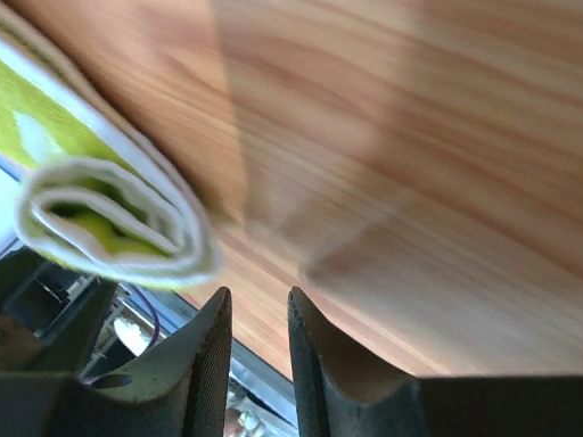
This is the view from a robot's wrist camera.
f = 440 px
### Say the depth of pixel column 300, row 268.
0.141 m.

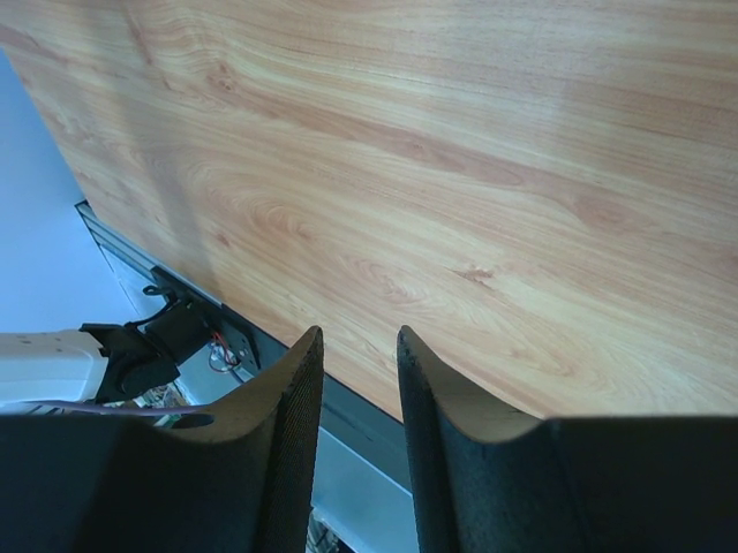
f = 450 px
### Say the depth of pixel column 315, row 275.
0.344 m.

